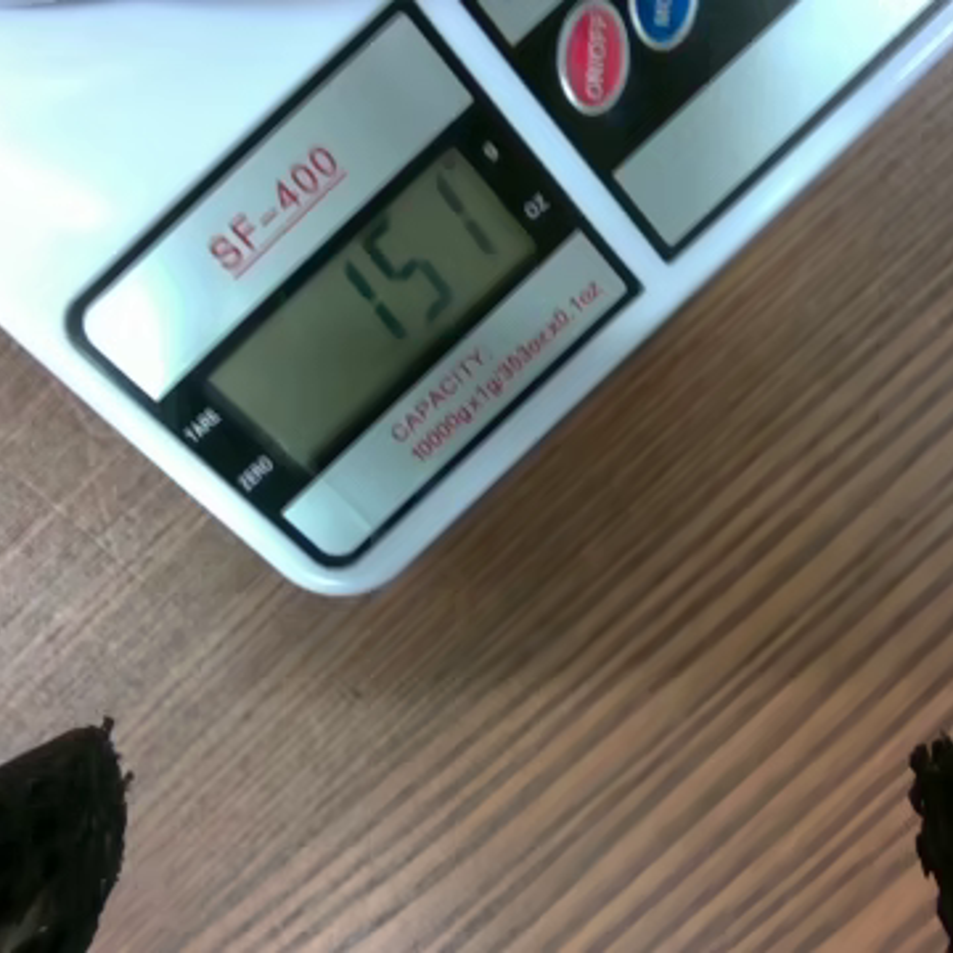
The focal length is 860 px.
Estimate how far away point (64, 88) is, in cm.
11.4
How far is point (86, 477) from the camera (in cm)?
14.6
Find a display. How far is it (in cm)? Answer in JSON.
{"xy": [366, 321], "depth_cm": 13.0}
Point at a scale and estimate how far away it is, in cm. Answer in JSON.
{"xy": [332, 221], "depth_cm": 12.5}
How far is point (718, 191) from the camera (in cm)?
13.7
